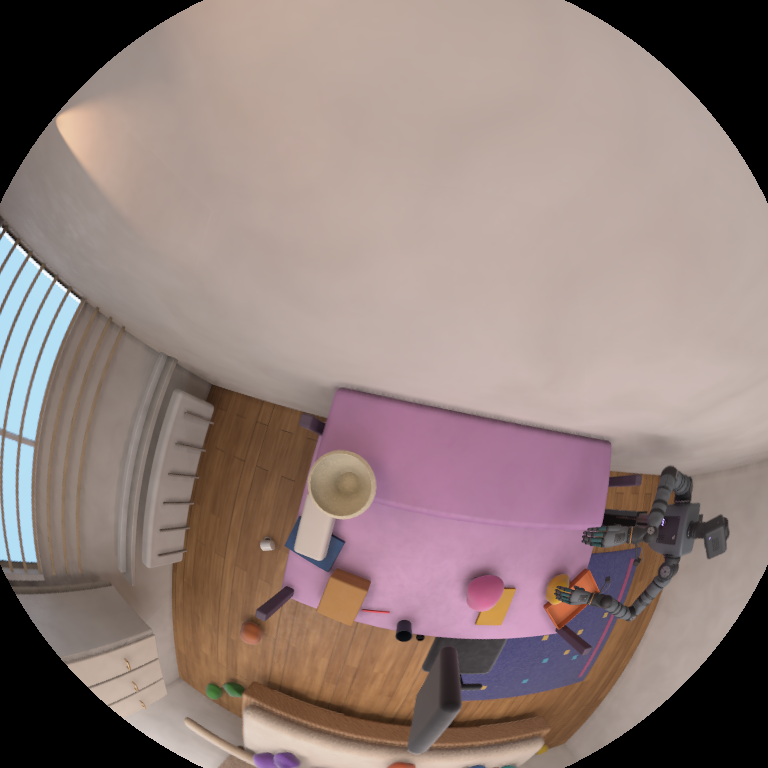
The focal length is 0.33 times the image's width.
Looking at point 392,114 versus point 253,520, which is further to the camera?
point 253,520

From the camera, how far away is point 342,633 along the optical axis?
4.484ft

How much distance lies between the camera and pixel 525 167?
5.87 inches

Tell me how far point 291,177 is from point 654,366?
0.695 meters

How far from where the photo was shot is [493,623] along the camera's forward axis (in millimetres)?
748

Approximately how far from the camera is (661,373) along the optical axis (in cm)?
31.4

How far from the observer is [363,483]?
2.680ft

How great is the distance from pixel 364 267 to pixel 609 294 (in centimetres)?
36.0

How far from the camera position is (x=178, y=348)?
1.164 meters

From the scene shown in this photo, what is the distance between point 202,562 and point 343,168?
2.963 meters

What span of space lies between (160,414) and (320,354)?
1977mm

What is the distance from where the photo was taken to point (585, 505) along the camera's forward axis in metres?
0.721

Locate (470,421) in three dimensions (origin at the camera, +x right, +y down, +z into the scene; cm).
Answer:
(31.6, 13.7, 89.1)

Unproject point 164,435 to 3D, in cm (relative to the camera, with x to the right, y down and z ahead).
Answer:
(-160.6, 37.7, 136.0)

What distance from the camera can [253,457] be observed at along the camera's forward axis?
1.944 m

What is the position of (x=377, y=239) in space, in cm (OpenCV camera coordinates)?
(-0.8, -18.7, 29.4)

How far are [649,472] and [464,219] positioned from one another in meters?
2.923

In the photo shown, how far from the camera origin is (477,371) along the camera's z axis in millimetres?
582

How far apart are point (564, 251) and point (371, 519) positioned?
1126 mm

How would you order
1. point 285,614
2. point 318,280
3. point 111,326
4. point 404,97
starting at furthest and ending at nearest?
point 285,614 → point 111,326 → point 318,280 → point 404,97

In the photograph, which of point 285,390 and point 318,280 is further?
point 285,390

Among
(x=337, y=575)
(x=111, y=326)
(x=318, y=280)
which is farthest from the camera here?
(x=111, y=326)

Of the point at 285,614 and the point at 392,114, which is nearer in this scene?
the point at 392,114
